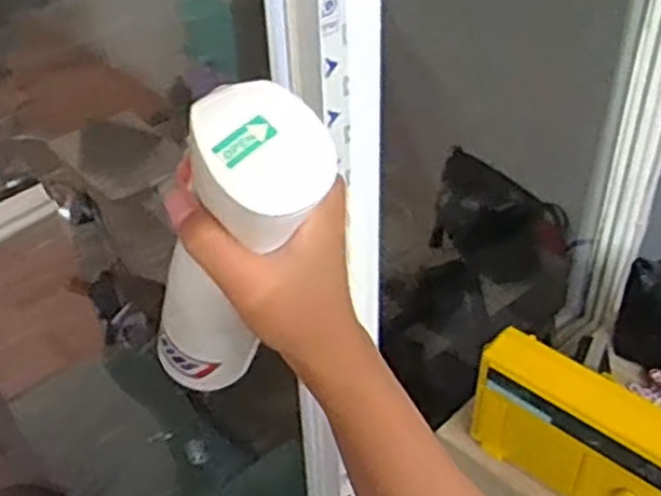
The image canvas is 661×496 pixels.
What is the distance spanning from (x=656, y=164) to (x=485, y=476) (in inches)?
29.31

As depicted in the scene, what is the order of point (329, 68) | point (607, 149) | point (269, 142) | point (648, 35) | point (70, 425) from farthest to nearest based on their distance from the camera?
1. point (70, 425)
2. point (607, 149)
3. point (648, 35)
4. point (329, 68)
5. point (269, 142)

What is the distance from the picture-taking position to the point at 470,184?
5.797 feet

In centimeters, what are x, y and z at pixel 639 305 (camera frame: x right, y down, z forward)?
(54.1, 10.1, 140.0)

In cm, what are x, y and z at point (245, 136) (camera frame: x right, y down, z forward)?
(-3.1, -4.1, 29.9)

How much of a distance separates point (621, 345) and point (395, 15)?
1683 mm

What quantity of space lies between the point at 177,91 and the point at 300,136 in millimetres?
1666

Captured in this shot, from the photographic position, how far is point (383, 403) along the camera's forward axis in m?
0.378

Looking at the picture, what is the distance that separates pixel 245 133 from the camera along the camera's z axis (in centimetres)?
29.9

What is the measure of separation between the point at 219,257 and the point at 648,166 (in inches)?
52.65

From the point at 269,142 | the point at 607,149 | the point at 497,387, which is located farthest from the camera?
the point at 607,149

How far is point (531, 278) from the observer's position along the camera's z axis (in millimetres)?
1817

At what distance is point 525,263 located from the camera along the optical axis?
1.799 meters

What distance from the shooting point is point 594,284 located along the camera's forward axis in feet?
5.439

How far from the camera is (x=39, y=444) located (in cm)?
177.6

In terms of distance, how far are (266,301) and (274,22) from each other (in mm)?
475

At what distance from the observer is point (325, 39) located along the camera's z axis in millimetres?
729

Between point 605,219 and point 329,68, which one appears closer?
point 329,68

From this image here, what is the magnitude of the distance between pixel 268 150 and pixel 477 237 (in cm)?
154.7

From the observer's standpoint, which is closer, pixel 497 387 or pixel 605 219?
pixel 497 387

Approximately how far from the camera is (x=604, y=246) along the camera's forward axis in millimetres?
1604

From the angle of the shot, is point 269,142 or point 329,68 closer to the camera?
point 269,142

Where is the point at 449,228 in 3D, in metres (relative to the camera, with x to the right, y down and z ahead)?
(0.249, -0.042, 1.682)
